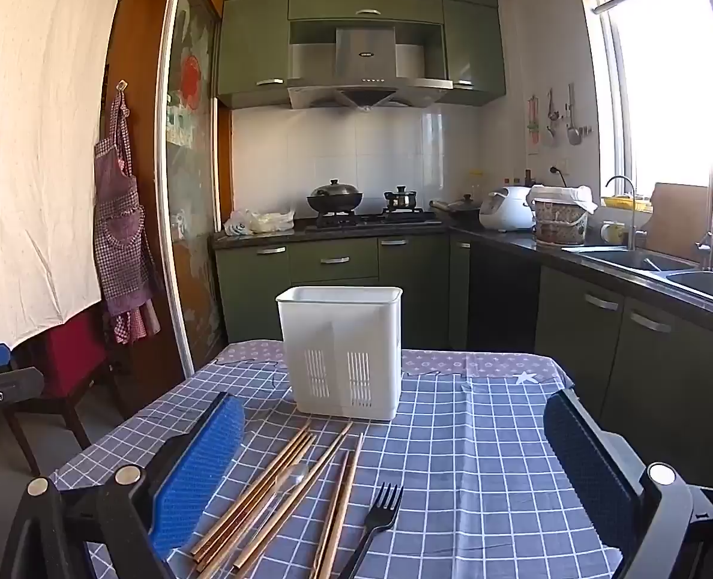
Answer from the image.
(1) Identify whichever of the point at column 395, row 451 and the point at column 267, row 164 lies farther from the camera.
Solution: point at column 267, row 164
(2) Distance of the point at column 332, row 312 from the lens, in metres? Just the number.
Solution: 0.412
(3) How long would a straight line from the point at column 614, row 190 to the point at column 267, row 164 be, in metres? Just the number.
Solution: 2.024
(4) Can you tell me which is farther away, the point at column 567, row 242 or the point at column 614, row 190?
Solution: point at column 614, row 190
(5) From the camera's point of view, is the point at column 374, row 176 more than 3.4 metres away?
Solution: no
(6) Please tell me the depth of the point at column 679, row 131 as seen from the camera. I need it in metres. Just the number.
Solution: 0.956
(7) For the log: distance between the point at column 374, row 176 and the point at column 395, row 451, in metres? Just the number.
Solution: 2.184
